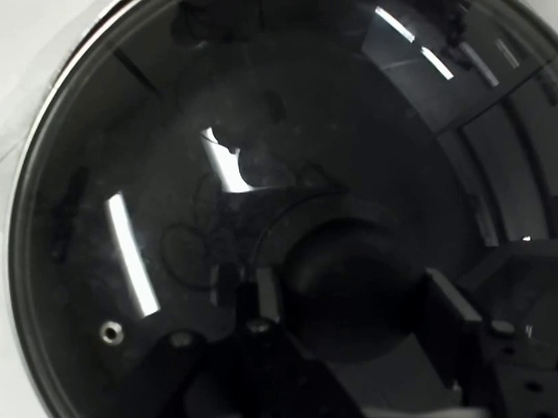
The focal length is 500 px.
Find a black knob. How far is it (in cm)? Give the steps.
Location: (351, 260)
Endpoints: (347, 226), (362, 361)
Apparent size = √((362 - 347)² + (361 - 226)²) = 136 px
Physical size ≈ 4.4 cm
Distance from the camera = focal length × physical size / apparent size = 500 × 4.4 / 136 = 16.2 cm
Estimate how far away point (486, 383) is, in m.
0.109
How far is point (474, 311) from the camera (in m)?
0.137
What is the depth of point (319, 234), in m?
0.160
